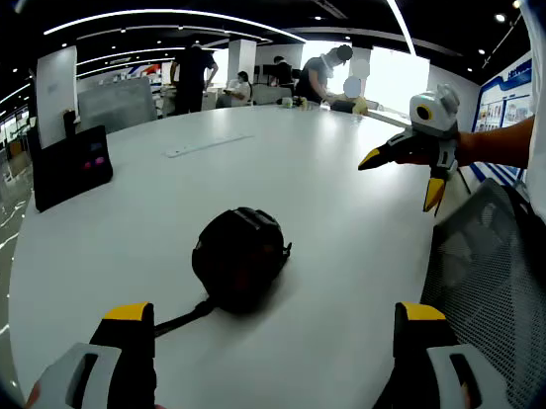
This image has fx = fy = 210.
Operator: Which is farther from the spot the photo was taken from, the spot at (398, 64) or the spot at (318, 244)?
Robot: The spot at (398, 64) is farther.
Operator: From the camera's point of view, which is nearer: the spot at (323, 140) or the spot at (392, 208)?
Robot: Pretty sure it's the spot at (392, 208).
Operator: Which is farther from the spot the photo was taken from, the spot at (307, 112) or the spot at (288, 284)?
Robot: The spot at (307, 112) is farther.
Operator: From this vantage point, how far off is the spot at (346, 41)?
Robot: It's 404.4 cm away.
